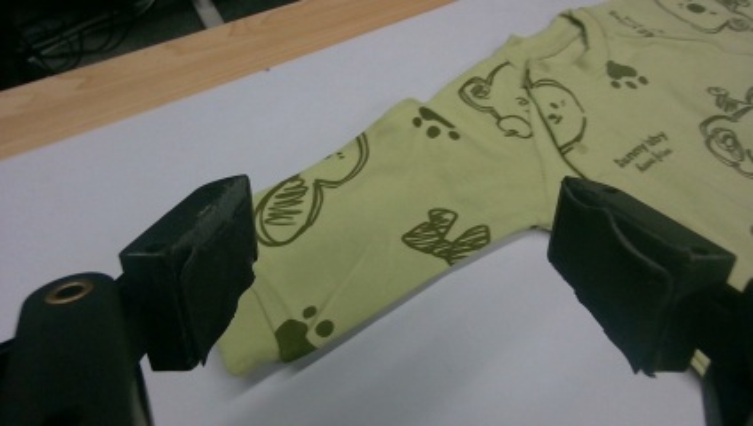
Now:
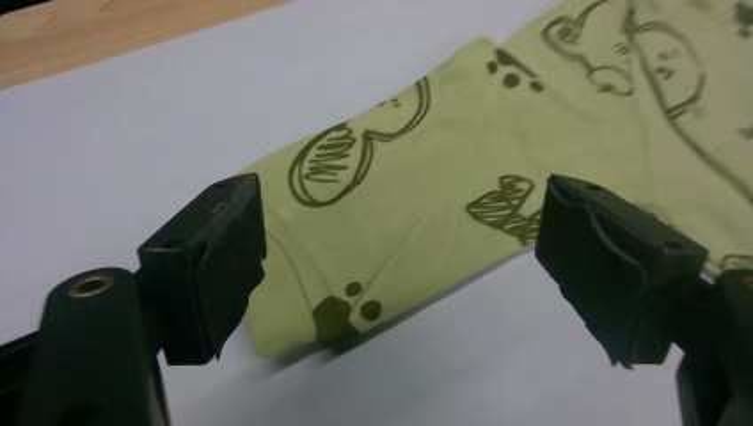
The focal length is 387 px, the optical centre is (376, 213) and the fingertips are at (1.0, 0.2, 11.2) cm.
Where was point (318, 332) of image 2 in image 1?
[280, 350]
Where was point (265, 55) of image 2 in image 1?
[227, 121]
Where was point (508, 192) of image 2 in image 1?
[436, 222]
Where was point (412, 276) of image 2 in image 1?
[359, 297]
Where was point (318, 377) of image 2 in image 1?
[284, 390]
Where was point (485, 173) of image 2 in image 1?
[417, 207]
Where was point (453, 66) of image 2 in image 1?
[386, 123]
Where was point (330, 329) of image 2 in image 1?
[290, 347]
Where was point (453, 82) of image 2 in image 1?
[387, 135]
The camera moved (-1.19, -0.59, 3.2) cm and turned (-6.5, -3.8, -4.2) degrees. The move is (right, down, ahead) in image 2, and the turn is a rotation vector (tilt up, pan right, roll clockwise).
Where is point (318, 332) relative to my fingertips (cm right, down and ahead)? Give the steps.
In image 1: (280, 350)
Lens distortion: small
With the camera's turn undone = (280, 350) rotated by (6.5, 3.8, 4.2) degrees = (302, 295)
Shift in y = 295 - 332 = -37 px
Pixels from centre = 295 - 213 = 82 px
Depth = (focal length * move down - pixels from centre * move ahead) / shift = (387 * (-0.59) - 82 * 3.2) / (-37) = (-228.33 - 262.4) / (-37) = -490.73 / (-37) = 13.3 cm
Right of the camera = (x - centre x) * depth / focal length = (318 - 376) * 13.3 / 387 = -2.0 cm
Down from the camera = (y - centre y) * depth / focal length = (332 - 213) * 13.3 / 387 = 4.1 cm
From the fingertips = (right, down, depth) - fingertips = (-2.0, 4.1, 13.3) - (1.0, 0.2, 11.2) = (-3.0, 3.9, 2.1) cm
Would closing now pinch that exact spot? no
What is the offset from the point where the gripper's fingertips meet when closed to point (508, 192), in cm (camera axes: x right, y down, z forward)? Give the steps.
In image 1: (436, 222)
Lens distortion: small
With the camera's turn undone = (436, 222) rotated by (6.5, 3.8, 4.2) degrees = (464, 183)
Shift in x = 464 - 508 = -44 px
Pixels from centre = 464 - 376 = 88 px
Depth = (focal length * move right - pixels from centre * move ahead) / shift = (387 * (-1.19) - 88 * 3.2) / (-44) = (-460.53 - 281.6) / (-44) = -742.13 / (-44) = 16.9 cm
Right of the camera = (x - centre x) * depth / focal length = (508 - 376) * 16.9 / 387 = 5.8 cm
Down from the camera = (y - centre y) * depth / focal length = (192 - 213) * 16.9 / 387 = -0.9 cm
From the fingertips = (right, down, depth) - fingertips = (5.8, -0.9, 16.9) - (1.0, 0.2, 11.2) = (4.8, -1.1, 5.7) cm
Would closing now pinch that exact spot? no
